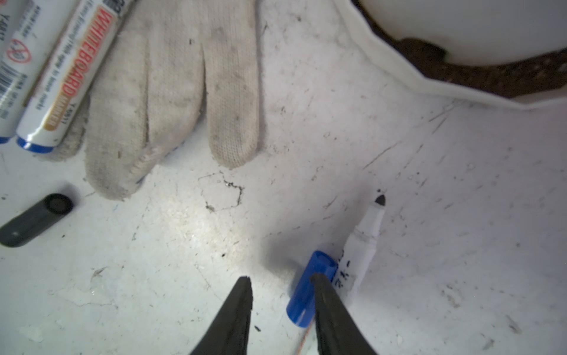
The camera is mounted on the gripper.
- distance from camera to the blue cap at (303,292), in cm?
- 10.2 cm.
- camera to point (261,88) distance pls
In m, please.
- 0.099 m.
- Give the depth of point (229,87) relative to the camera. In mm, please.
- 95 mm.
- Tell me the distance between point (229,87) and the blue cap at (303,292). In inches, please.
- 4.0 in.
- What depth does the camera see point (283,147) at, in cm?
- 10.2 cm.
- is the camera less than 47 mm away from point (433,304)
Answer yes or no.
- No.
